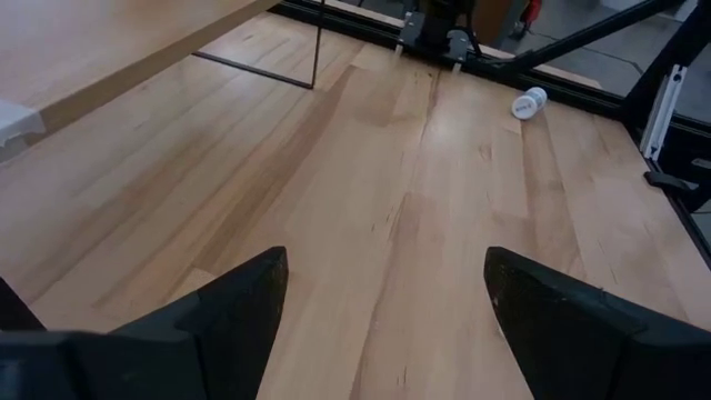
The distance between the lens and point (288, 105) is 45.0 cm.
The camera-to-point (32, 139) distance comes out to 13.4 cm.
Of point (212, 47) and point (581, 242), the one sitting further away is point (212, 47).
